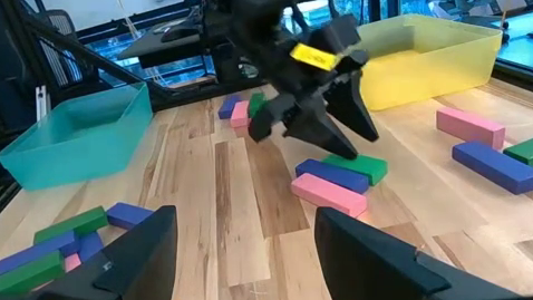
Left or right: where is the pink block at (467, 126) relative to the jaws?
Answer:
Right!
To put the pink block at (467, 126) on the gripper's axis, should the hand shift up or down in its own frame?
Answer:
Move the gripper down.
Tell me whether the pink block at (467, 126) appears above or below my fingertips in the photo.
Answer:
In the photo, the pink block at (467, 126) is above the fingertips.
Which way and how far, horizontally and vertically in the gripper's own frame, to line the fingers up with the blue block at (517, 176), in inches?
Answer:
Move 9.3 inches right and 2.5 inches down.
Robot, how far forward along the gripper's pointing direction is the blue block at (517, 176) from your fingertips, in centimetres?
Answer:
That'd be 18.2 centimetres.
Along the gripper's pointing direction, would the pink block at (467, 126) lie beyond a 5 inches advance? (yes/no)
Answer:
yes
